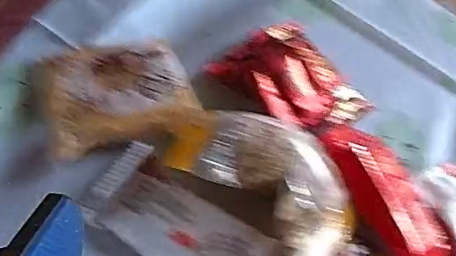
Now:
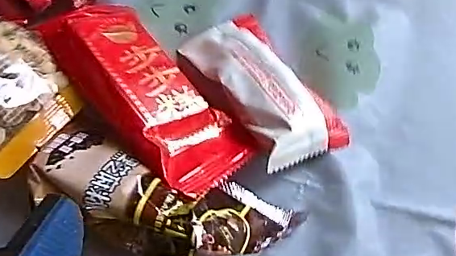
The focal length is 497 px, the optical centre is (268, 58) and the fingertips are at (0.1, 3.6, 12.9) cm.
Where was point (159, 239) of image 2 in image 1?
out of view
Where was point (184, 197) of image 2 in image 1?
out of view
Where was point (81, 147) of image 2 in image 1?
out of view
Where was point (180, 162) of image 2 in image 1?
out of view
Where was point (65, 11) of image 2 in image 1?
[331, 128]
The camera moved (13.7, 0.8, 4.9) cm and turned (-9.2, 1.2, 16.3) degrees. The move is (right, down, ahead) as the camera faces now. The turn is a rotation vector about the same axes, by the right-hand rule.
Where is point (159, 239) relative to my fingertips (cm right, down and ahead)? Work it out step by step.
Same point in image 1: out of view, so can't triangulate
Estimated depth ~ 16.2 cm
Right of the camera ~ -3.8 cm
Down from the camera ~ 6.3 cm
Offset = (right, down, depth) - fingertips = (-3.8, 6.3, 16.2) - (0.1, 3.6, 12.9) = (-3.9, 2.7, 3.3) cm
Would the fingertips close on that exact spot? no
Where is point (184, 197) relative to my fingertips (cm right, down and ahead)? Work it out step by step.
Same point in image 1: out of view, so can't triangulate
Estimated depth ~ 17.4 cm
Right of the camera ~ -3.0 cm
Down from the camera ~ 5.1 cm
Offset = (right, down, depth) - fingertips = (-3.0, 5.1, 17.4) - (0.1, 3.6, 12.9) = (-3.1, 1.5, 4.5) cm
Would the fingertips close on that exact spot? no
